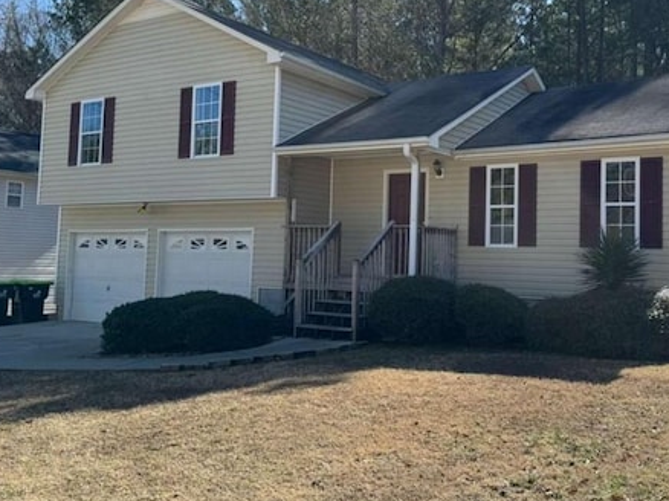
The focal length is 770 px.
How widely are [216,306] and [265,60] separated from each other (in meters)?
5.19

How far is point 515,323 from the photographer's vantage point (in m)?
11.9

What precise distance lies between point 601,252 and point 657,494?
7.38 m

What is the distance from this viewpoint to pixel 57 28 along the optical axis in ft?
110

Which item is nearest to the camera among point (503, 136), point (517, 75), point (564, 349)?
point (564, 349)

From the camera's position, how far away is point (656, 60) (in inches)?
915

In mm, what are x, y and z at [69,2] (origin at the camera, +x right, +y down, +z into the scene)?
(-10883, -10237, 31942)

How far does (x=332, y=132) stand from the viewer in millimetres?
15106

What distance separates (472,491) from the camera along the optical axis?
212 inches

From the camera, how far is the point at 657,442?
6188mm

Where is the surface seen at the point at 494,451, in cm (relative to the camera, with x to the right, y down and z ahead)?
(130, 163, 624)

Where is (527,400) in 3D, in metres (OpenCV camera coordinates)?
(1.98, 1.54, 7.85)

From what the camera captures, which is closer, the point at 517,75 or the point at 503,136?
the point at 503,136

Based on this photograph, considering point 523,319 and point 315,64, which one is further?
point 315,64

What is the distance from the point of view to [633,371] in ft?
31.0

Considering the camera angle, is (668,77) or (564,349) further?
(668,77)

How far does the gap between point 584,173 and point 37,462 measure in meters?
9.62

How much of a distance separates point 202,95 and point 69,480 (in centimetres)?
1102

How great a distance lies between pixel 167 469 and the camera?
6.34 m

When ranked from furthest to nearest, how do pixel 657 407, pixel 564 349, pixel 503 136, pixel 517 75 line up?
pixel 517 75 > pixel 503 136 > pixel 564 349 > pixel 657 407

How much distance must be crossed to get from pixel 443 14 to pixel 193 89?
1391cm

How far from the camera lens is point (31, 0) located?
114 feet

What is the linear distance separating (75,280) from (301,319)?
7.59 metres
